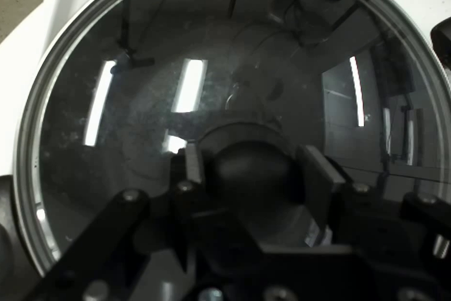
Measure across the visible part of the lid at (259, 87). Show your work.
Real size ~ 23.5 cm
Edge pixels: (20, 129), (435, 58)
Size in the image = sqrt((435 - 20)**2 + (129 - 58)**2) = 421 px
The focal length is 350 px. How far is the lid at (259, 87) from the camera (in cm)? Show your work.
Distance = focal length * real size / size in the image = 350 * 23.5 / 421 = 19.5 cm
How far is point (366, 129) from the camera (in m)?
0.209
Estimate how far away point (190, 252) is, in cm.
10.1
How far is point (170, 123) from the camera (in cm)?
20.5
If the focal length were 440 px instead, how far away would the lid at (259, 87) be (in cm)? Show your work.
Distance = focal length * real size / size in the image = 440 * 23.5 / 421 = 24.6 cm
